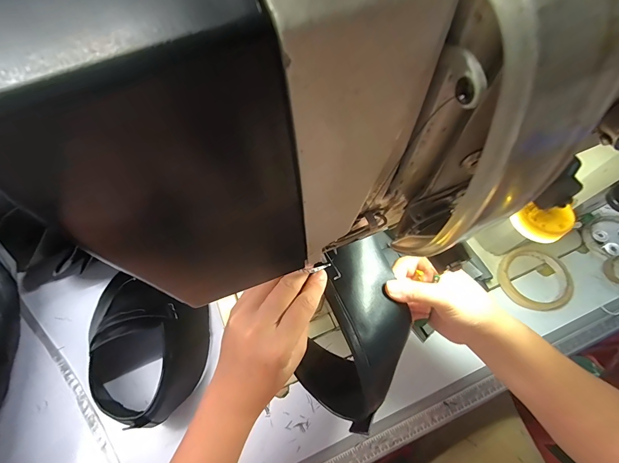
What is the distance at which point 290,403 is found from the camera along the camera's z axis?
1.333ft

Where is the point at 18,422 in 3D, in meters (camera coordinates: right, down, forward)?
(-0.377, 0.248, 0.414)

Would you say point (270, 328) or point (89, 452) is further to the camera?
point (89, 452)

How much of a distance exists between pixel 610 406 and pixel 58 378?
2.120ft

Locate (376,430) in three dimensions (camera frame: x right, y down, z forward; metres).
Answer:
(0.081, 0.244, 0.390)

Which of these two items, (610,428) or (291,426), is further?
(291,426)

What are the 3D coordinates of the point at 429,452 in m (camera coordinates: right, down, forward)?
(0.188, 0.348, 0.501)

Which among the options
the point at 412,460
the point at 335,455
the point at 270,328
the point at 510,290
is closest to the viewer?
the point at 270,328

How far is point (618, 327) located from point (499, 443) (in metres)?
0.235

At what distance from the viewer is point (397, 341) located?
290mm

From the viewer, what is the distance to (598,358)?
91.9 centimetres

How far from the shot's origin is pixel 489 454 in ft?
1.535

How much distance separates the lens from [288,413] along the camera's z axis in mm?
402

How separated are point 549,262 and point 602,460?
242mm

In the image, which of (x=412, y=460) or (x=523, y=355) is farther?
(x=412, y=460)

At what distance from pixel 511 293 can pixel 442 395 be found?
16.9 cm

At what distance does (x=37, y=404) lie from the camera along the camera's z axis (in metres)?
0.427

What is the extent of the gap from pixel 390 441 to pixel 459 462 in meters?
0.175

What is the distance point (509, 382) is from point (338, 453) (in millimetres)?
211

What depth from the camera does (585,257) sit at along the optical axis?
0.469m

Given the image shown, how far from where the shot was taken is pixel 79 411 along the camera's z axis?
1.383 ft

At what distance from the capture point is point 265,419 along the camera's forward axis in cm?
40.0

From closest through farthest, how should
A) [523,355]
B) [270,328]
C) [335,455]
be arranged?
[270,328], [523,355], [335,455]
